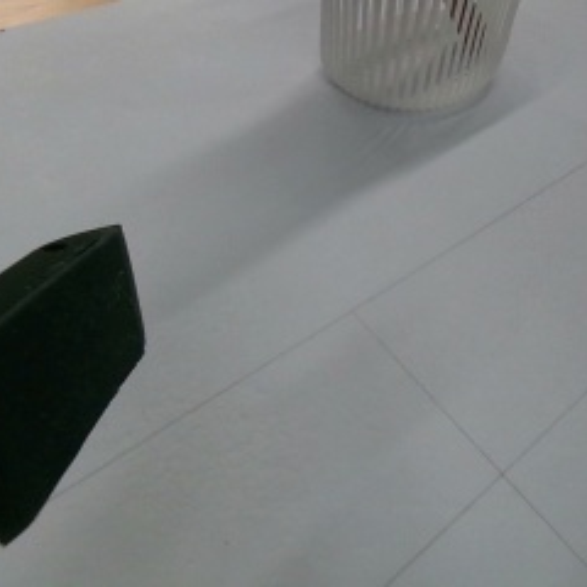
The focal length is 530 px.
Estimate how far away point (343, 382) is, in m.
0.220
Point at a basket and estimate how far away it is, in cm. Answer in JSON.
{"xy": [417, 50], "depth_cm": 29.3}
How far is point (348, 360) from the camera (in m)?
0.226
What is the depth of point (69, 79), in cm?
31.6
